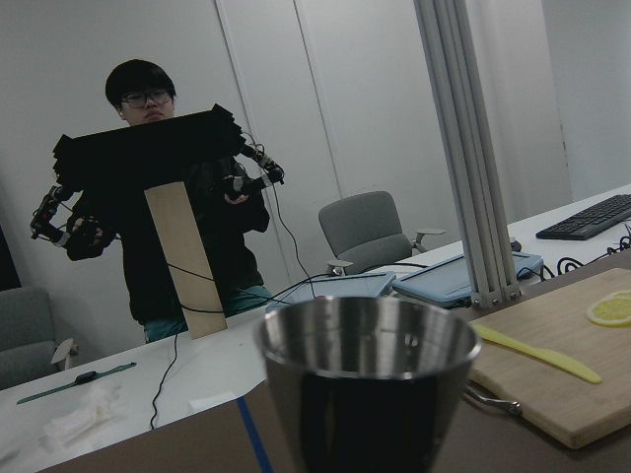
Input: Find the depth of the spot at (458,279).
A) 1.05 metres
B) 0.53 metres
Output: A)
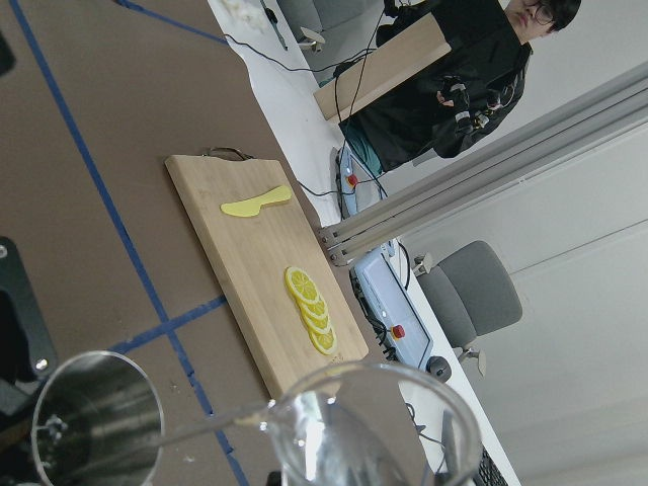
Input: Find the depth of the spot at (245,35).
A) 2.43 metres
B) 1.17 metres
Output: B)
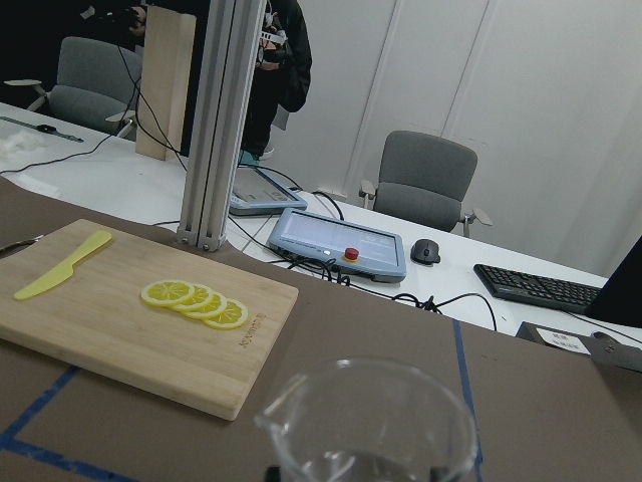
Input: Find the depth of the cup at (370,428).
A) 0.30 metres
B) 0.08 metres
C) 0.57 metres
D) 0.16 metres
Output: A)
